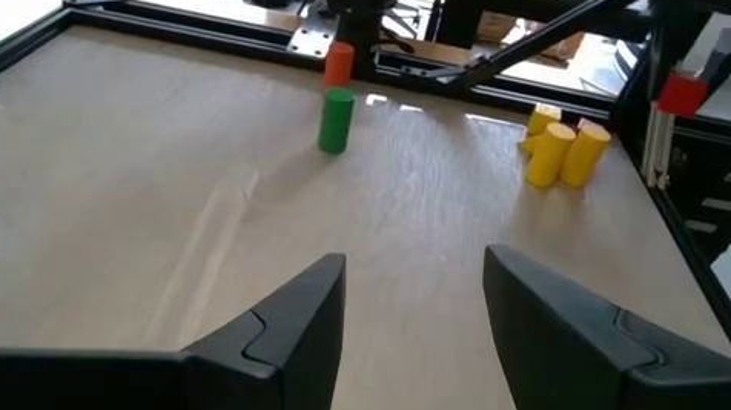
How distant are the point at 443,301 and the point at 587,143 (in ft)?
0.804

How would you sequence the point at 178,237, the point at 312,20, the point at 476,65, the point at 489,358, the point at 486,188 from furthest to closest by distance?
the point at 312,20
the point at 476,65
the point at 486,188
the point at 178,237
the point at 489,358

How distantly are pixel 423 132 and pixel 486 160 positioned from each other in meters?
0.077

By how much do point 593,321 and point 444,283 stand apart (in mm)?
337

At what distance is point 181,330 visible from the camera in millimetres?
331

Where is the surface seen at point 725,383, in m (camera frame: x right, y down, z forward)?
(0.032, 0.016, 0.045)

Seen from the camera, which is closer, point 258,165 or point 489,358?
point 489,358

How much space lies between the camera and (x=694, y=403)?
0.049 m

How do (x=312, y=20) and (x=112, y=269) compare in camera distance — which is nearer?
(x=112, y=269)

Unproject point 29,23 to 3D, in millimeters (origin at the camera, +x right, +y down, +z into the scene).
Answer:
(-396, -214, 565)

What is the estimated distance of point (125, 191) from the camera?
41.6 cm

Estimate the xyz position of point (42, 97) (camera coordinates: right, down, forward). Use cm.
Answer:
(-33.0, -11.0, 49.2)

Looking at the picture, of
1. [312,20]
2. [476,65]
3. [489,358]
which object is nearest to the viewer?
[489,358]

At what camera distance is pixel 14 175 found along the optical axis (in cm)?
40.6

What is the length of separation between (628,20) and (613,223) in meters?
0.293

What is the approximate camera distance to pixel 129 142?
0.464 metres

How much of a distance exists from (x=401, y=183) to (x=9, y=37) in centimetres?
46.6

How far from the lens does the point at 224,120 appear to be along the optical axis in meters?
0.516

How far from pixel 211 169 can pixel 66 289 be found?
0.532 feet

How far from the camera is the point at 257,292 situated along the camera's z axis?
36.5cm

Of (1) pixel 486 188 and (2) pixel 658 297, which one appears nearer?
(2) pixel 658 297

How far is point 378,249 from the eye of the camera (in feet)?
1.372

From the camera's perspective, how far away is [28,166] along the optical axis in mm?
416
